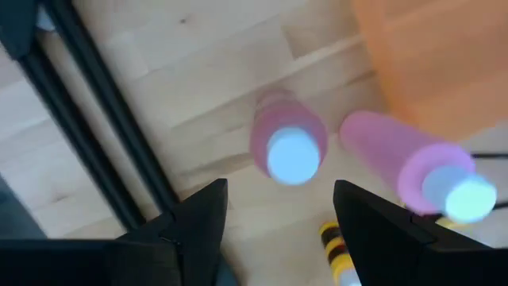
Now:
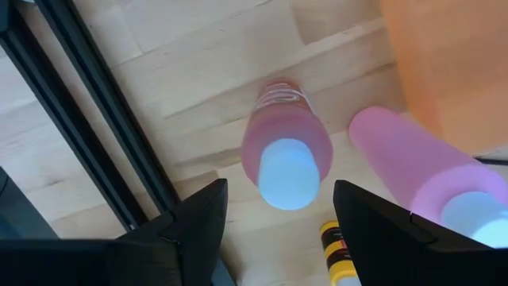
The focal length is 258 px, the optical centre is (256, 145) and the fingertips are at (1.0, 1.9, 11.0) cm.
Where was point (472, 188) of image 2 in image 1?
[445, 164]
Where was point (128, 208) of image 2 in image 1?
[136, 221]
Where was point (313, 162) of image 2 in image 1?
[313, 144]
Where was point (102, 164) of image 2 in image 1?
[110, 177]
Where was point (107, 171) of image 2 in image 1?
[115, 185]
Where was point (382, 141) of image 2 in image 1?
[368, 137]
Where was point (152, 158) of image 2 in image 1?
[158, 169]
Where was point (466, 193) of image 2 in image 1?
[439, 167]
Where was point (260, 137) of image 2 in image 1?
[266, 128]
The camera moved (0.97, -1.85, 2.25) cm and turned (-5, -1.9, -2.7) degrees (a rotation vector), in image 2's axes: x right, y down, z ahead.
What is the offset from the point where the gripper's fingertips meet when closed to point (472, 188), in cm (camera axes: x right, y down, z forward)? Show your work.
Match in image 1: (445, 164)
Lens distortion: small
With the camera's turn undone = (445, 164) rotated by (5, 1.9, 2.7) degrees = (457, 151)
Shift in y = 151 - 188 = -37 px
Pixels from centre = 151 - 145 = 6 px
Depth = (focal length * move down - pixels from centre * move ahead) / shift = (258 * (-1.85) - 6 * 2.25) / (-37) = (-477.3 - 13.5) / (-37) = -490.8 / (-37) = 13.3 cm
Right of the camera = (x - centre x) * depth / focal length = (472 - 256) * 13.3 / 258 = 11.1 cm
Down from the camera = (y - centre y) * depth / focal length = (188 - 145) * 13.3 / 258 = 2.2 cm
Offset = (right, down, depth) - fingertips = (11.1, 2.2, 13.3) - (1.0, 1.9, 11.0) = (10.1, 0.3, 2.3) cm
Would closing now pinch that exact spot? no
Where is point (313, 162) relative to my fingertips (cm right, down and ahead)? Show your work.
Match in image 1: (313, 144)
Lens distortion: small
With the camera's turn undone = (313, 144) rotated by (5, 1.9, 2.7) degrees = (323, 124)
Shift in y = 124 - 162 = -38 px
Pixels from centre = 124 - 145 = -21 px
Depth = (focal length * move down - pixels from centre * move ahead) / shift = (258 * (-1.85) - (-21) * 2.25) / (-38) = (-477.3 - (-47.25)) / (-38) = -430.05 / (-38) = 11.3 cm
Right of the camera = (x - centre x) * depth / focal length = (313 - 256) * 11.3 / 258 = 2.5 cm
Down from the camera = (y - centre y) * depth / focal length = (162 - 145) * 11.3 / 258 = 0.7 cm
Offset = (right, down, depth) - fingertips = (2.5, 0.7, 11.3) - (1.0, 1.9, 11.0) = (1.5, -1.2, 0.3) cm
Would closing now pinch that exact spot? maybe
